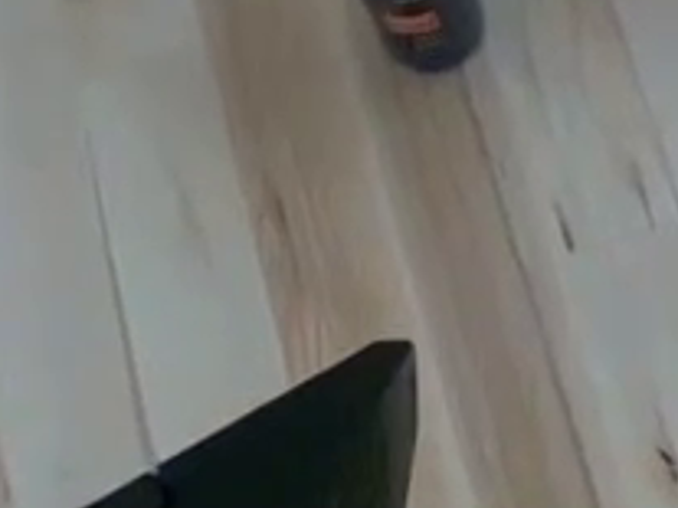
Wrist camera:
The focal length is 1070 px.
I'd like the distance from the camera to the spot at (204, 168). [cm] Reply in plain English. 35.8cm.
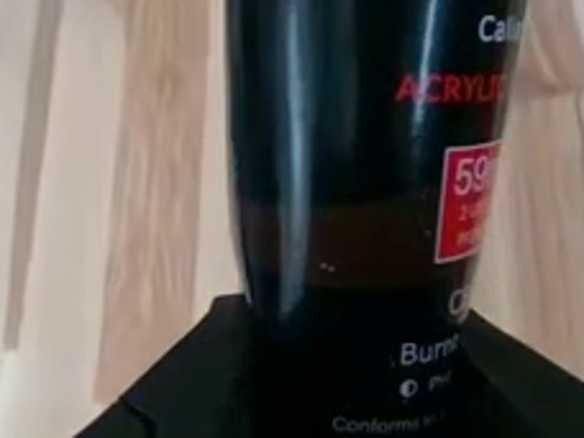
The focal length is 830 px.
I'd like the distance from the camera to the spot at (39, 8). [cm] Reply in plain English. 45.4cm.
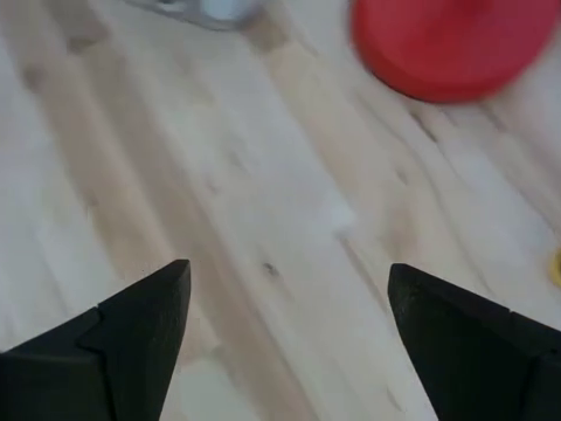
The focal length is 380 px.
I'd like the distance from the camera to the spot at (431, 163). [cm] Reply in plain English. 28.9cm.
